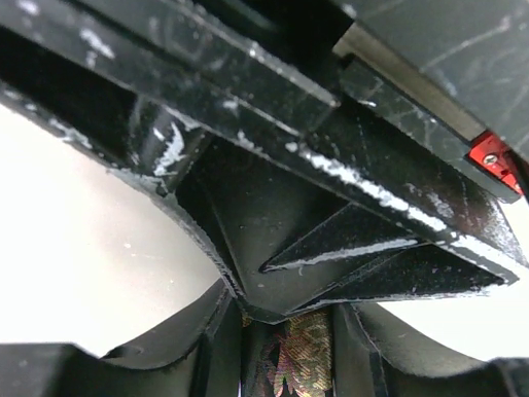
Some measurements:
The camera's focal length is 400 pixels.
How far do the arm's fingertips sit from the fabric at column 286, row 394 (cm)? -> around 4.1 cm
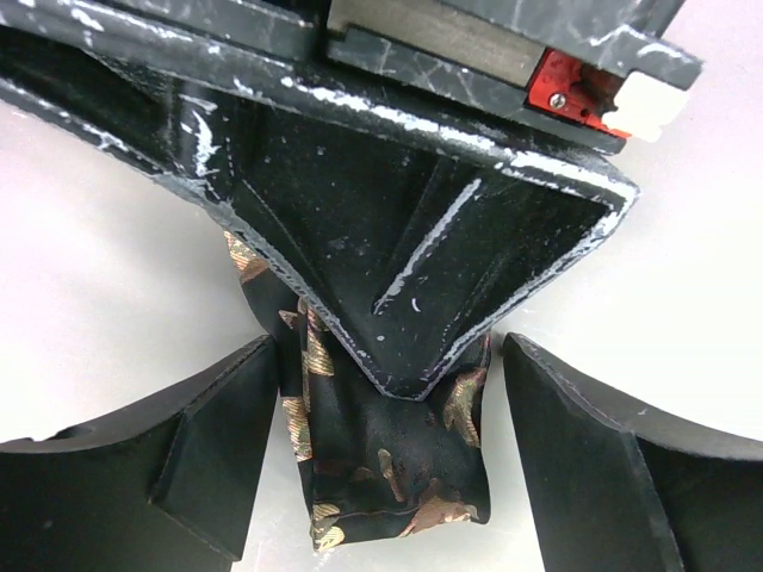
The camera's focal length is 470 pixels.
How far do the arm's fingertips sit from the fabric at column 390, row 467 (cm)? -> around 3.9 cm
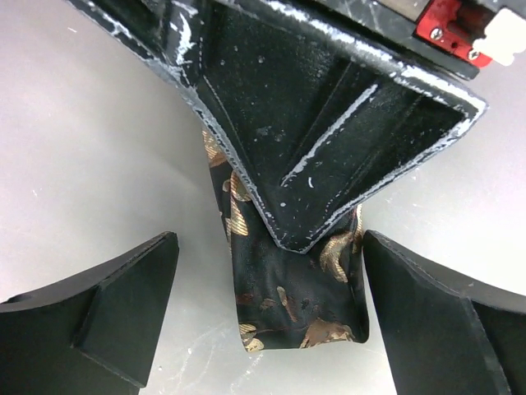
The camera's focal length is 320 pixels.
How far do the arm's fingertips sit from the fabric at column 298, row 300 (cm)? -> around 3.0 cm
